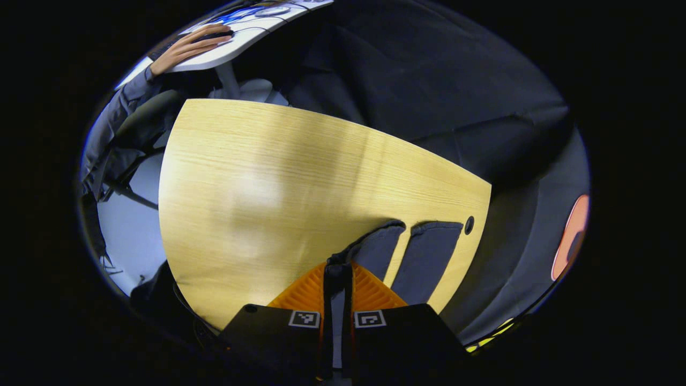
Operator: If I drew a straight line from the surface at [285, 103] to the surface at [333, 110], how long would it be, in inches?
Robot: The real-world distance between the surface at [285, 103] and the surface at [333, 110] is approximately 12.0 inches.
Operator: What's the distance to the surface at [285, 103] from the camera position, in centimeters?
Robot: The z-distance from the camera to the surface at [285, 103] is 84.2 centimeters.
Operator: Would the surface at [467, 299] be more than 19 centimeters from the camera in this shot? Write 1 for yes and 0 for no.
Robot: 1
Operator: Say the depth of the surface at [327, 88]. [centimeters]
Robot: The range from the camera to the surface at [327, 88] is 73.5 centimeters.
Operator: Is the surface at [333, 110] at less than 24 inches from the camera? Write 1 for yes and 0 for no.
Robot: 0
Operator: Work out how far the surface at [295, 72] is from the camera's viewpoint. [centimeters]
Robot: In this image, the depth of the surface at [295, 72] is roughly 70.4 centimeters.
